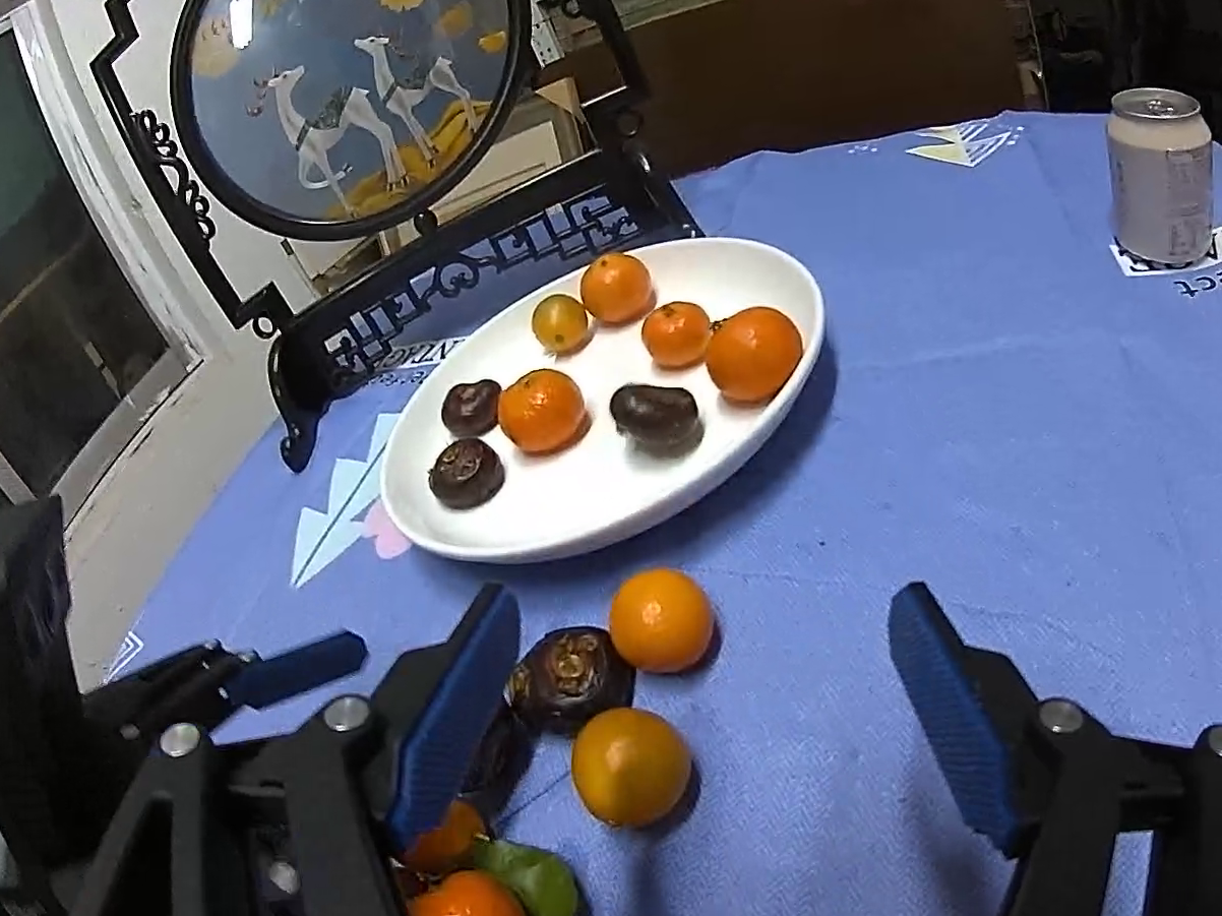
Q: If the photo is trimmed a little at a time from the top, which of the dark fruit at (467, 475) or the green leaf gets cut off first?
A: the dark fruit
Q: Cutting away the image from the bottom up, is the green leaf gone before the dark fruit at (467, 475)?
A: yes
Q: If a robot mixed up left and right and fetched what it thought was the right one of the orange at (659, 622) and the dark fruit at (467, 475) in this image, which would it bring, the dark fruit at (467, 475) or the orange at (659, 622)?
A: the dark fruit
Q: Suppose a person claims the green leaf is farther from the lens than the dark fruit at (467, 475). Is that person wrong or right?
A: wrong
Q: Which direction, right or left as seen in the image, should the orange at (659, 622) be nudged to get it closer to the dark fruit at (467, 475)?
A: left
